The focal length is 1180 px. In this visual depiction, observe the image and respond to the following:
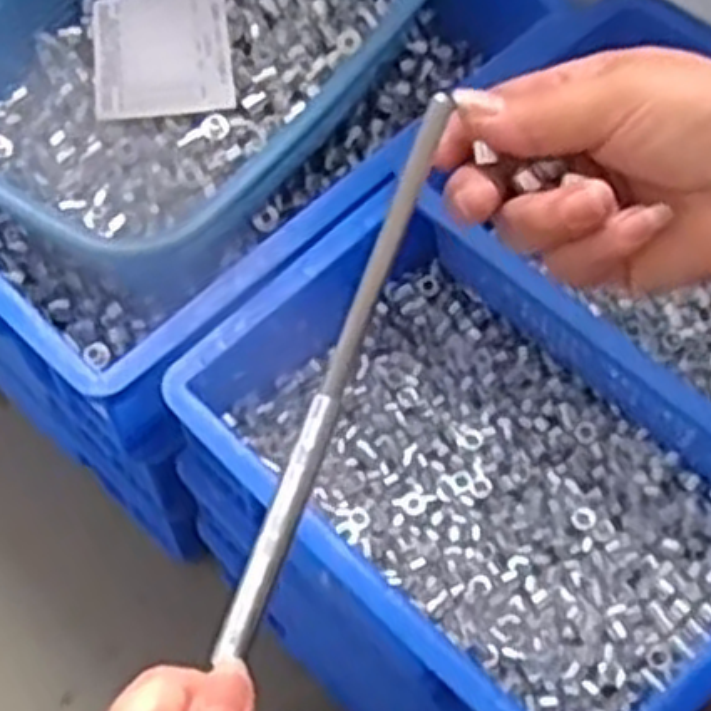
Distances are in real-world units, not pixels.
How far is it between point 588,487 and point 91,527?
1.409 ft

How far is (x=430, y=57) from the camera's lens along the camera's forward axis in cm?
83.3

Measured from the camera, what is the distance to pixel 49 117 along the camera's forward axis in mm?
767

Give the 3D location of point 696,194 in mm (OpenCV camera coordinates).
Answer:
(112, -53, 402)

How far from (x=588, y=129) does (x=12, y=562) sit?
66.5cm

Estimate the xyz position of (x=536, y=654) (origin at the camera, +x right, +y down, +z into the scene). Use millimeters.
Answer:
(93, 156, 633)

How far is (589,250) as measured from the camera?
1.362 feet

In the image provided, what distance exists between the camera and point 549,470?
2.323 feet

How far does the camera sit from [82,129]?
759 millimetres

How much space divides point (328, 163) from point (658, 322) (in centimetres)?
23.7

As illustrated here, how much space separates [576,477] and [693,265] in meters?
0.302

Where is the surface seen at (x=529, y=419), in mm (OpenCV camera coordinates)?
(103, 38, 727)

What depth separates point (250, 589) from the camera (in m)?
0.396

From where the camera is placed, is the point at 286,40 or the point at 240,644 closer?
the point at 240,644

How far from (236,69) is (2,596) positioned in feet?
1.452

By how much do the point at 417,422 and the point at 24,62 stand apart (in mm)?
366

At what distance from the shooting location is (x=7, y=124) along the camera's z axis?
0.780m

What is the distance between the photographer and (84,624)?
90.0 centimetres

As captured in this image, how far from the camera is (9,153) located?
76.3 cm
